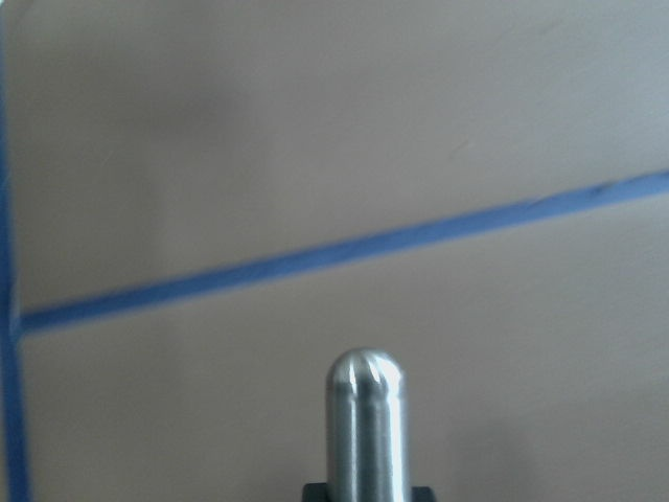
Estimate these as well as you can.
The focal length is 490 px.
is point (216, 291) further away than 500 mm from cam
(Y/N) N
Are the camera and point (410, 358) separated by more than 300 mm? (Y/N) N
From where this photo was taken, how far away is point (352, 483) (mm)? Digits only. 138
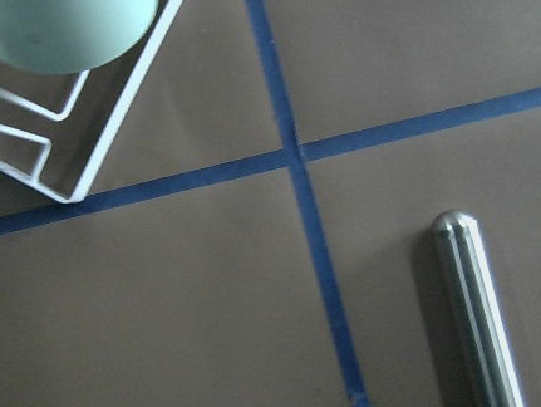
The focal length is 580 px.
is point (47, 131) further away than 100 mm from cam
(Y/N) Y
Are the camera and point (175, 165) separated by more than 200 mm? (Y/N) Y
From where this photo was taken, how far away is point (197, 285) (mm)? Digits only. 324
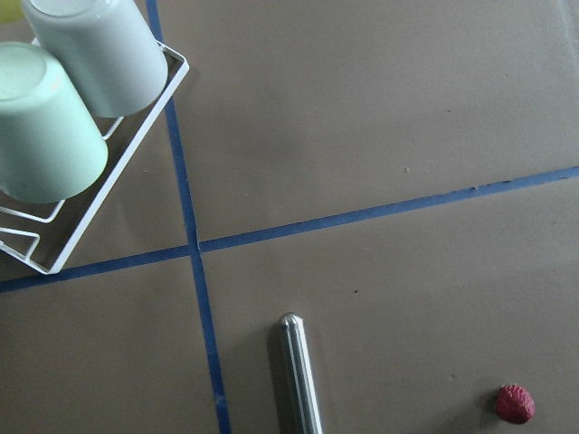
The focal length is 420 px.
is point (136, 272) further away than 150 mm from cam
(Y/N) Y
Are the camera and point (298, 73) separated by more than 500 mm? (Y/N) N
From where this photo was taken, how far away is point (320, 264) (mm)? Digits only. 363
